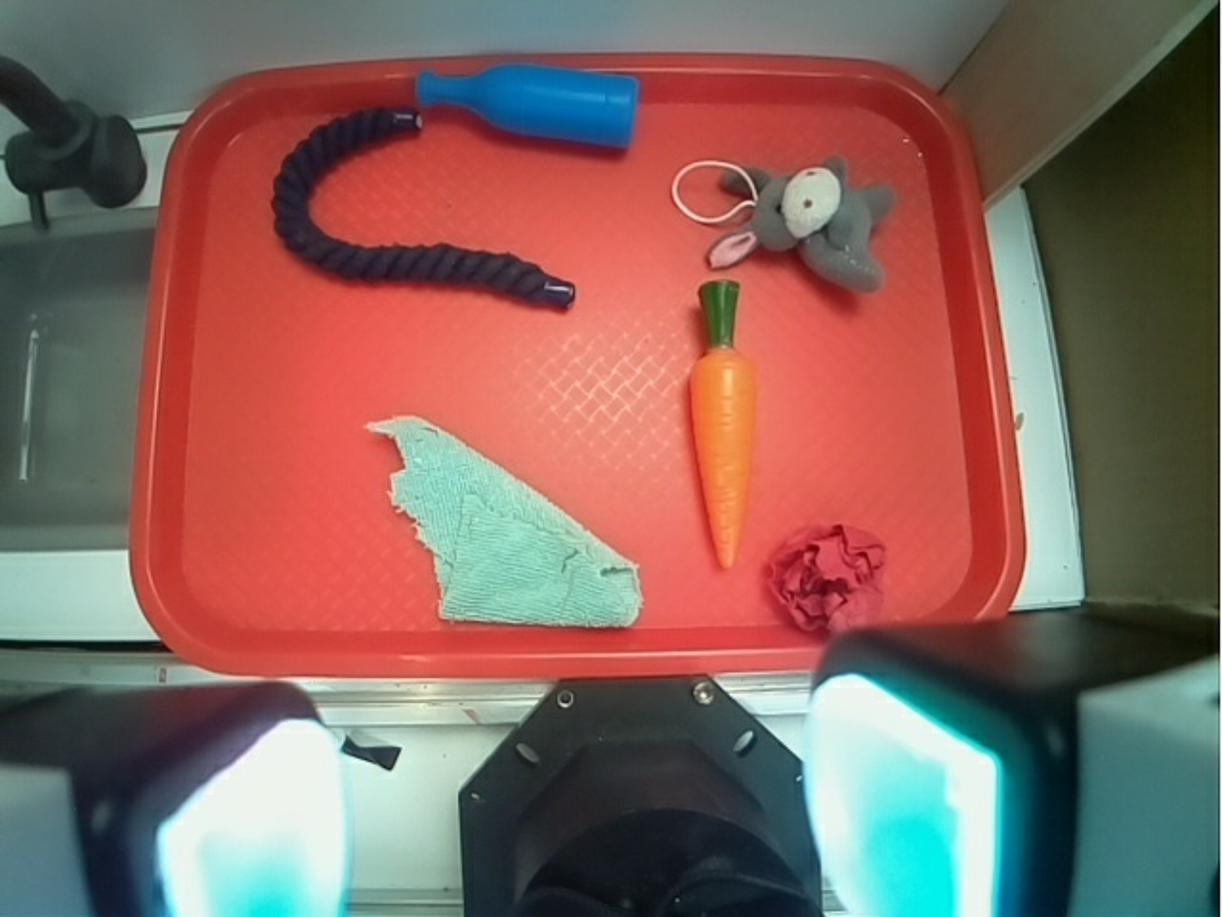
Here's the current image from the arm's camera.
Physically, the blue bottle is about 109 millimetres in length.
The real-world width of the blue bottle is close to 33 millimetres.
